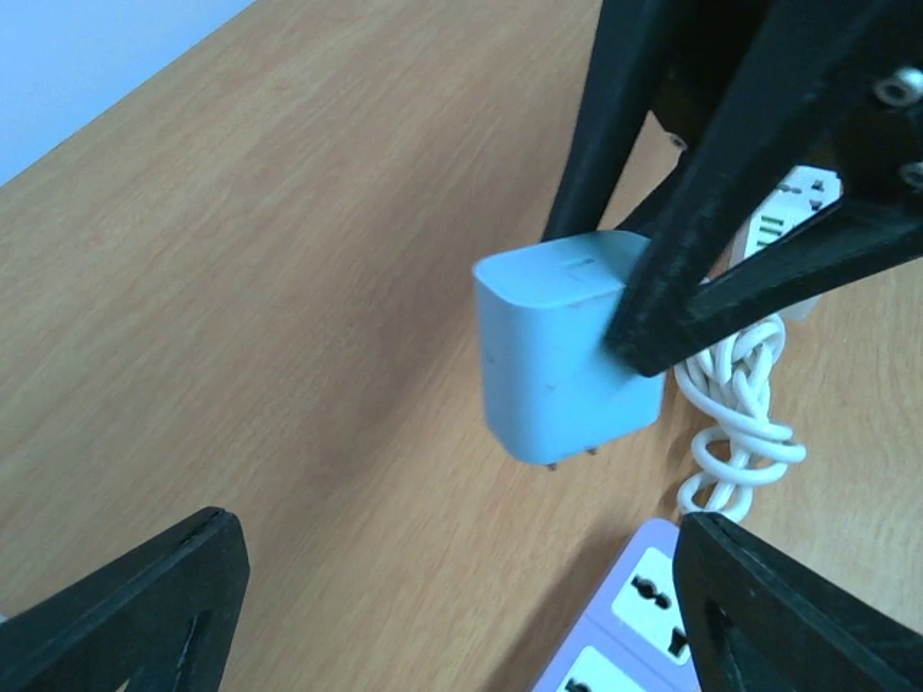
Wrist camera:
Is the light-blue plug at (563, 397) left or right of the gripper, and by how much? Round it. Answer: Should be 0.02 m to the right.
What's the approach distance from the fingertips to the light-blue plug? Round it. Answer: 0.03 m more.
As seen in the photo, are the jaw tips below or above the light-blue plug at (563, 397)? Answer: The jaw tips appear below the light-blue plug at (563, 397) in the photo.
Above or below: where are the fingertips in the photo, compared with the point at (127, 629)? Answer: In the photo, the fingertips are above the point at (127, 629).
